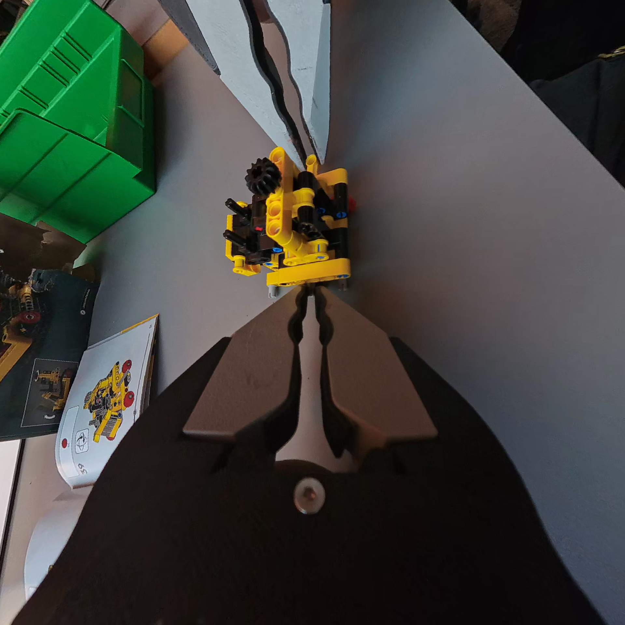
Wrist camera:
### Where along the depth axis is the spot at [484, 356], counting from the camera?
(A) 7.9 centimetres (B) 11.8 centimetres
(B) 11.8 centimetres

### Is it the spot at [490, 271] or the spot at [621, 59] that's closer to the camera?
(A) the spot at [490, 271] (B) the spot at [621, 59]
(A) the spot at [490, 271]

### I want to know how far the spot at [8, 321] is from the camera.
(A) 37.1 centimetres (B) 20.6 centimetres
(B) 20.6 centimetres

